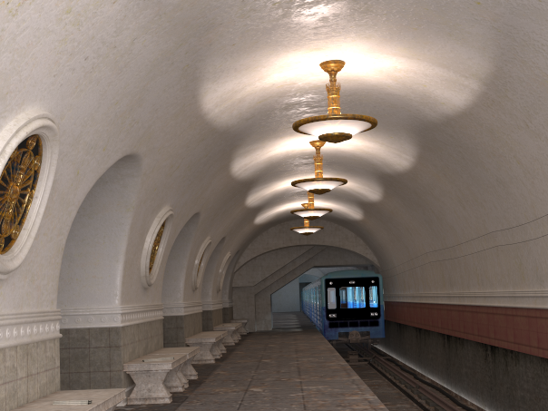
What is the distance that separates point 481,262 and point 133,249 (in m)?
6.57

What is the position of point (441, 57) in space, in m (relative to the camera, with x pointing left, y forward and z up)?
(-1.82, 8.79, 1.61)

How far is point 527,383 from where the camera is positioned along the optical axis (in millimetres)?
12079

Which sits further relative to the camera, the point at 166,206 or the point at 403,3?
the point at 166,206

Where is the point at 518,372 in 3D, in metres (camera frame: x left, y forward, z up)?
(-3.87, 12.55, -2.64)

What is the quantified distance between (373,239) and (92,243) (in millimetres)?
17110

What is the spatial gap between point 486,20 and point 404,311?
17.6 m

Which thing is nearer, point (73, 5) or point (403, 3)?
point (73, 5)

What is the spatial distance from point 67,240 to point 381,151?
650cm

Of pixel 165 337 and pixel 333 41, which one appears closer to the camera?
pixel 333 41

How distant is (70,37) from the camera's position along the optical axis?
18.0ft

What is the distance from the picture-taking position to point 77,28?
5.49m

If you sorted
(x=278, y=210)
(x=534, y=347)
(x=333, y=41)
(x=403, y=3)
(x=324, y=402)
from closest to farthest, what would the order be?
(x=403, y=3) → (x=333, y=41) → (x=324, y=402) → (x=534, y=347) → (x=278, y=210)

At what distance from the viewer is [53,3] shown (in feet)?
16.4

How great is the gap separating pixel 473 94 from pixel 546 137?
1040 mm

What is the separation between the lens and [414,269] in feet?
70.4

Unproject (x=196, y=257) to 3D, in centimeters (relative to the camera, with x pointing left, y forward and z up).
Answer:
(165, 1712, -110)

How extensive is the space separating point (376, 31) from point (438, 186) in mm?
6259

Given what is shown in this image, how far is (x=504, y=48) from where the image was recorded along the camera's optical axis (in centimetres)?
780

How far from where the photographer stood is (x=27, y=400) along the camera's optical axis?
6.35m

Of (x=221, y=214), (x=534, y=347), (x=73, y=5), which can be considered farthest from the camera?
(x=221, y=214)

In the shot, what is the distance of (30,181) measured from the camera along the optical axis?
19.8ft

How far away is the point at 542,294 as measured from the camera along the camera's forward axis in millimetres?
10866
